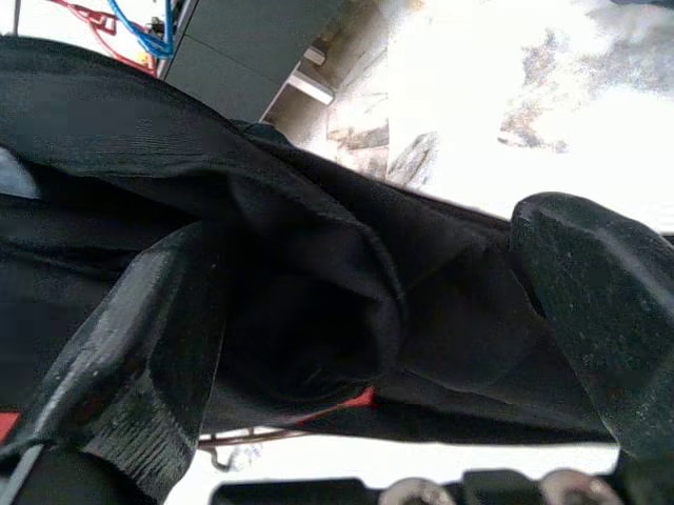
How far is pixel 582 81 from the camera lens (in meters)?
0.694

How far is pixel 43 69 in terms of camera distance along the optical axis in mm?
89

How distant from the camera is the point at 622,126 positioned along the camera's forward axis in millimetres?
633

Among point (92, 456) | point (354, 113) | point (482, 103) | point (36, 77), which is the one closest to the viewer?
point (92, 456)

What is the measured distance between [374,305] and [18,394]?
87 mm

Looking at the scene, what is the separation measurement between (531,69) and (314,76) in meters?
0.704

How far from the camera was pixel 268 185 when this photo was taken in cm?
8.7

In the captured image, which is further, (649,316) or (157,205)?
(157,205)

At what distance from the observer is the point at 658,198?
0.578 meters

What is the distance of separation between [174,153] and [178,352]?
0.043 metres

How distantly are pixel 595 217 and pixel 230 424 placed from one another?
100mm

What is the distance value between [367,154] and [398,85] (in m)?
0.189

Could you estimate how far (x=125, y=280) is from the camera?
0.225 feet

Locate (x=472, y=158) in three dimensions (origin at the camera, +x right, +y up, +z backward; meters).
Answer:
(0.271, 0.180, -0.857)

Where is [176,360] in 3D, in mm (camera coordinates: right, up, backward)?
(-24, -17, -62)

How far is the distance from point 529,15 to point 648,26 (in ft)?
0.739

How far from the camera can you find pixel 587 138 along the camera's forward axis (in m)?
0.673

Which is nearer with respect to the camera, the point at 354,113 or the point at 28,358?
the point at 28,358

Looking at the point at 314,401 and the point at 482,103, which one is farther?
the point at 482,103

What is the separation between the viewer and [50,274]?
0.091 meters

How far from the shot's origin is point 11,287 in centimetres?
9.3

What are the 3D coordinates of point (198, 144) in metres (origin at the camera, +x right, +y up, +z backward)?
(-0.029, 0.021, -0.088)

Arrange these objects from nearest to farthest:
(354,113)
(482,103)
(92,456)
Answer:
(92,456), (482,103), (354,113)
